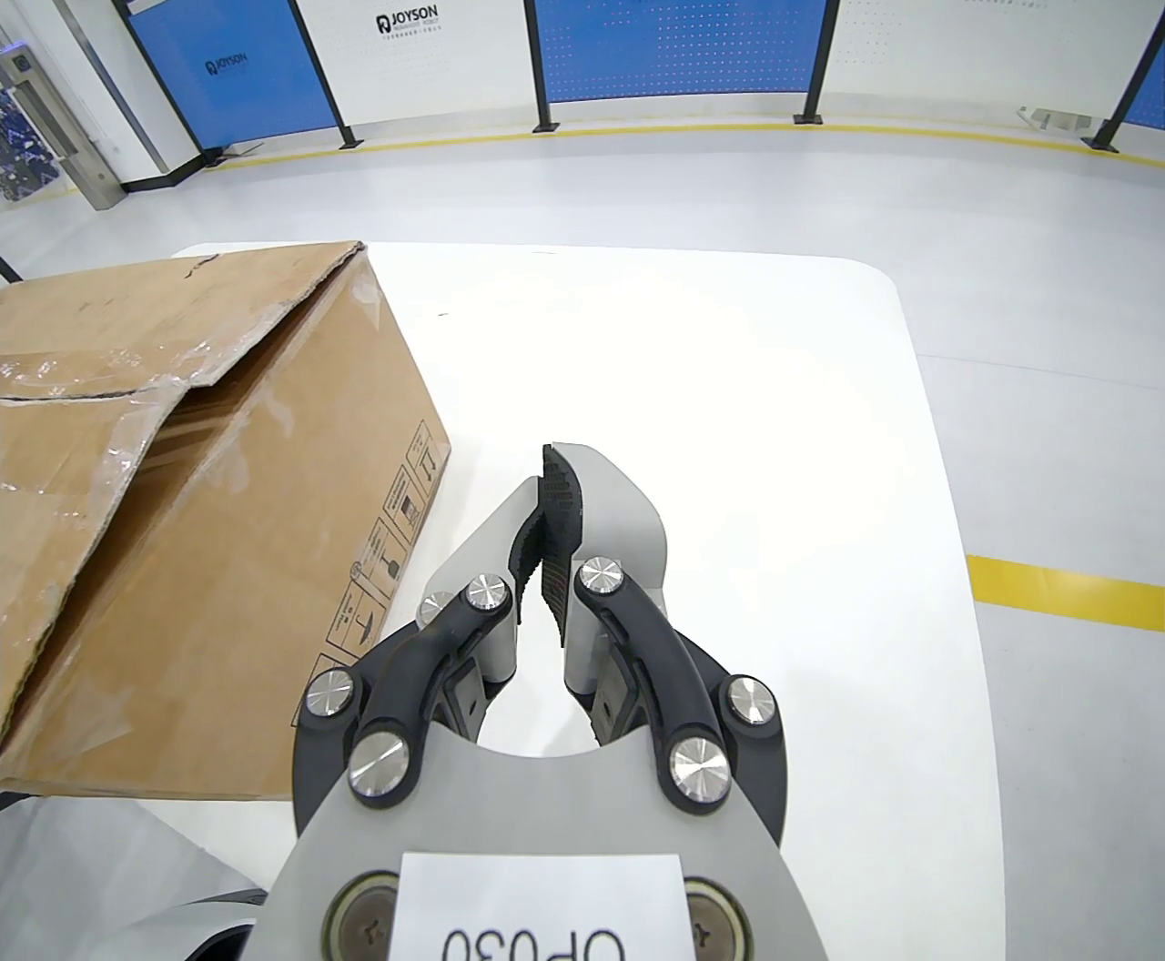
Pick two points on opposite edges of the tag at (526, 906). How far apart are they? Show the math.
True span ≈ 3.2 cm
Endpoints: (396, 906), (686, 906)
Apparent span = 686 − 396 = 290 px
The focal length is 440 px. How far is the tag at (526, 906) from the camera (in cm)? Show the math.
Distance = focal length × true span / apparent span = 440 × 3.2 / 290 = 4.9 cm
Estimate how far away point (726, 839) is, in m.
0.052
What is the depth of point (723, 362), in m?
0.360
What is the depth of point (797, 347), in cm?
35.8
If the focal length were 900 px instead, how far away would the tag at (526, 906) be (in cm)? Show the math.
Distance = focal length × true span / apparent span = 900 × 3.2 / 290 = 9.9 cm
